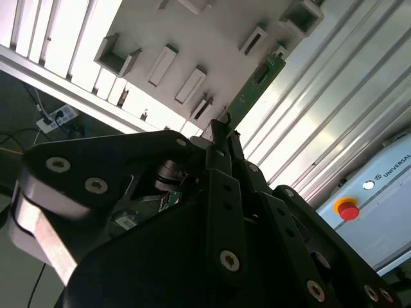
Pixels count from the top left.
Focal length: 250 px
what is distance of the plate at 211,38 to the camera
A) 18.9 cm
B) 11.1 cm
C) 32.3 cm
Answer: C) 32.3 cm
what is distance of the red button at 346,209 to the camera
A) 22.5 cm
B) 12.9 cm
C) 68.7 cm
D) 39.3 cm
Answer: D) 39.3 cm
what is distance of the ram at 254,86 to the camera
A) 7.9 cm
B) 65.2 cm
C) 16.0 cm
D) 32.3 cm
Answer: C) 16.0 cm
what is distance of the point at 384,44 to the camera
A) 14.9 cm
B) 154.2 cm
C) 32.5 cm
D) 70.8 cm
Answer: C) 32.5 cm
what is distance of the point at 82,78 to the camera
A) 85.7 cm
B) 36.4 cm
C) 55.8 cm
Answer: B) 36.4 cm
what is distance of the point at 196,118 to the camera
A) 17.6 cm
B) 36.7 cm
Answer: B) 36.7 cm
